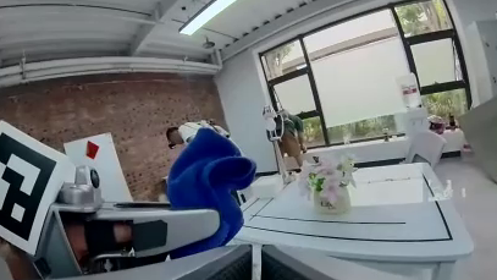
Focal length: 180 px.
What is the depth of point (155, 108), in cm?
285.7
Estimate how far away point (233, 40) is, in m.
3.337
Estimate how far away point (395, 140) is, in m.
2.591
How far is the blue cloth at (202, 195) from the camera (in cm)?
17.3
